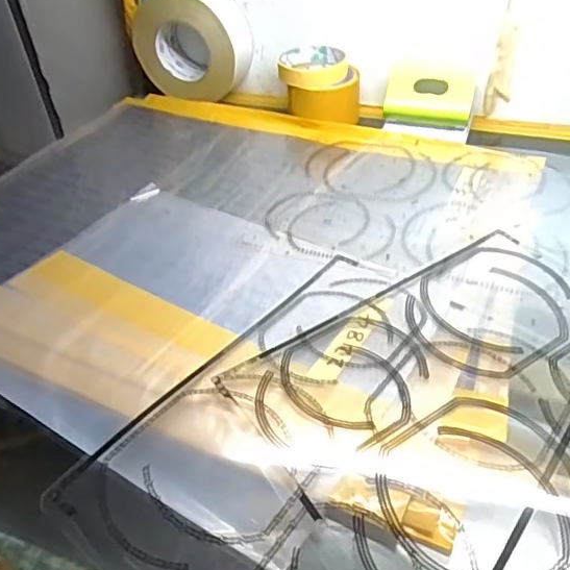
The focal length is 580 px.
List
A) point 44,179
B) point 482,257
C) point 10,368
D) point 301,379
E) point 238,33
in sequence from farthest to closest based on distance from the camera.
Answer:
point 238,33, point 44,179, point 482,257, point 10,368, point 301,379

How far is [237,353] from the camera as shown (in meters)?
0.423

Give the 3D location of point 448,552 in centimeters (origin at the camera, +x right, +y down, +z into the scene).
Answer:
(9.2, 15.1, 32.3)

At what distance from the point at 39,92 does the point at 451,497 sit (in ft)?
3.266

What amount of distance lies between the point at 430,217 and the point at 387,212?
0.042m

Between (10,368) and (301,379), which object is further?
(10,368)

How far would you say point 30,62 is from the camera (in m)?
0.988

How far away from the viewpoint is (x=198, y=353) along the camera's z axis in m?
0.435

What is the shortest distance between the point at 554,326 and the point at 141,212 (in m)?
0.394

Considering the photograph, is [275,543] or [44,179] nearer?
[275,543]

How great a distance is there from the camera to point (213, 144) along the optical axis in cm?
70.5

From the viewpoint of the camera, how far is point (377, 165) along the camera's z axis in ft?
2.065

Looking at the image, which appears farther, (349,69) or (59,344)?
(349,69)

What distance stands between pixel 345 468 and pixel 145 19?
2.083 ft

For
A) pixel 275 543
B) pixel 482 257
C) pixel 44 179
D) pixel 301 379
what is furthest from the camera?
pixel 44 179

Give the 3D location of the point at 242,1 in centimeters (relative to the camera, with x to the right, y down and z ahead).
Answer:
(-5.4, -35.8, 74.1)

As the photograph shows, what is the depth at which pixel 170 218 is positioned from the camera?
579mm

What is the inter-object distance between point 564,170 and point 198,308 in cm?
39.8

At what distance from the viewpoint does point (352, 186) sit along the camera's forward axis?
60.6 centimetres

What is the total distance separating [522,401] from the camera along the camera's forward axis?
0.379 meters

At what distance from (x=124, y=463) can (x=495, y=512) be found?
0.725 ft

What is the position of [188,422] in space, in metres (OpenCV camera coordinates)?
(-0.063, 0.090, 0.380)

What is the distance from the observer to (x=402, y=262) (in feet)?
1.632
